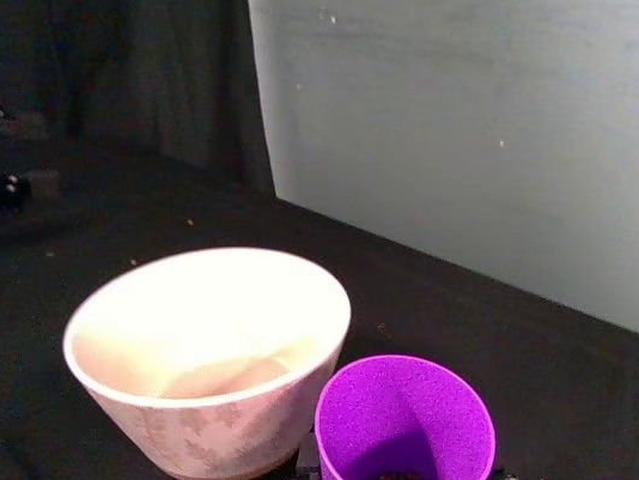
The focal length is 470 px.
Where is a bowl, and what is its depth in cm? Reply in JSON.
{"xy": [212, 353], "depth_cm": 29.8}
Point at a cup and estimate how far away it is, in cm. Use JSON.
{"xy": [402, 437], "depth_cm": 17.0}
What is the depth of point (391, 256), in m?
0.442
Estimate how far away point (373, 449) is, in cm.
17.0
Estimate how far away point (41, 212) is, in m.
0.512
